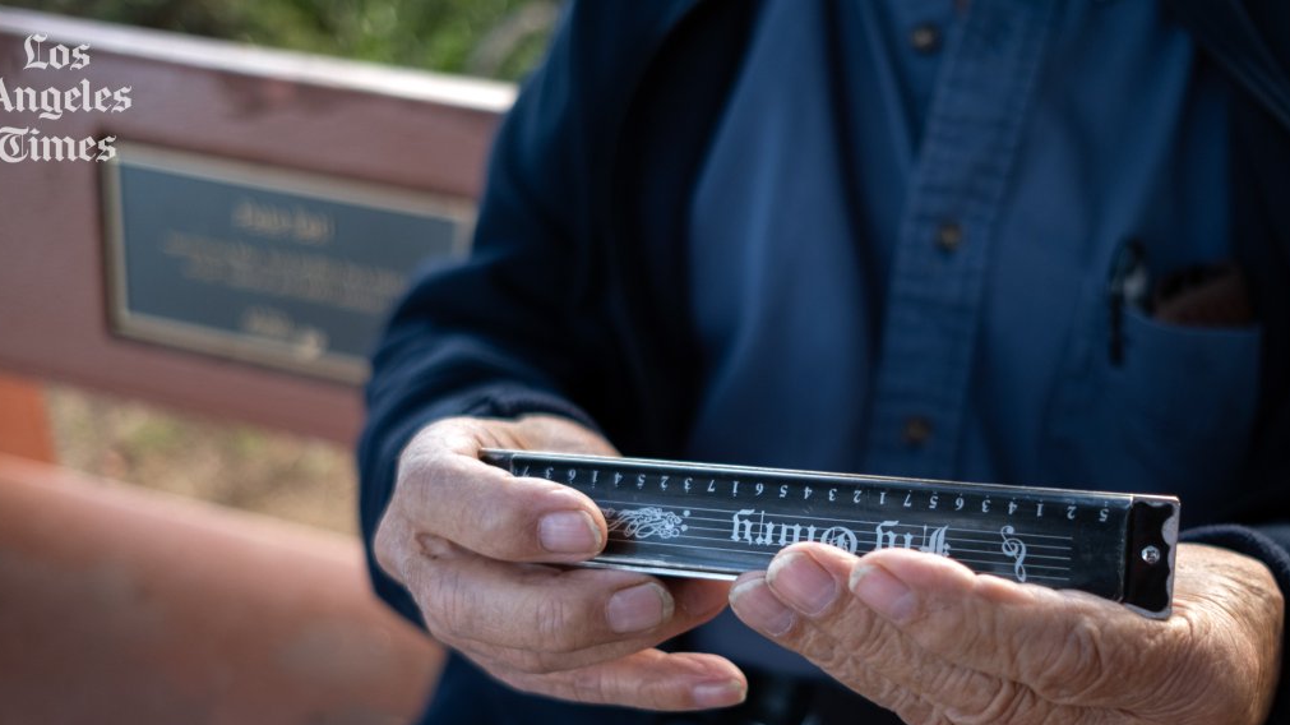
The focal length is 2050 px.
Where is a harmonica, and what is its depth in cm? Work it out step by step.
Position in the image: (868, 522)
Edge pixels: (482, 455), (1174, 546)
Size in the image = sqrt((1174 - 482)^2 + (546 - 455)^2) = 698 px
Real size ≈ 17.3 cm
Depth = focal length * real size / size in the image = 2050 * 17.3 / 698 = 50.8 cm
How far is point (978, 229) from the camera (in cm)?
62.4
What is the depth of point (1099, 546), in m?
0.488
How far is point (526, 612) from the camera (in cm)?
51.8
